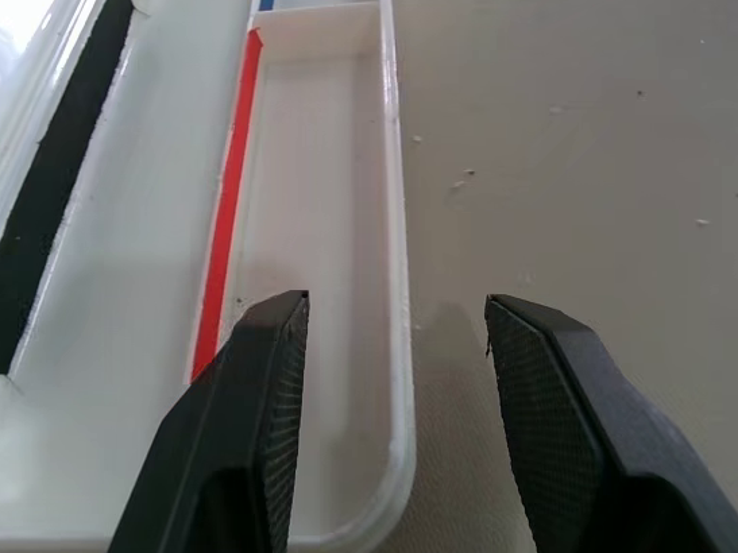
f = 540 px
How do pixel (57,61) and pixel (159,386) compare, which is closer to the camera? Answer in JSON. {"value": "pixel (159,386)"}
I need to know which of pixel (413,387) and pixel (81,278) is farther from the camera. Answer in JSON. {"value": "pixel (81,278)"}
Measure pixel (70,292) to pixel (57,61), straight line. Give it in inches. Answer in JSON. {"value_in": 2.6}
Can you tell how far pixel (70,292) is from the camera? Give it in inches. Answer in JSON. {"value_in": 4.9}
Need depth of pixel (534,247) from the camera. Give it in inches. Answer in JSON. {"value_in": 4.8}
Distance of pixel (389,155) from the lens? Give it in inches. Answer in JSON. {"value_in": 5.1}
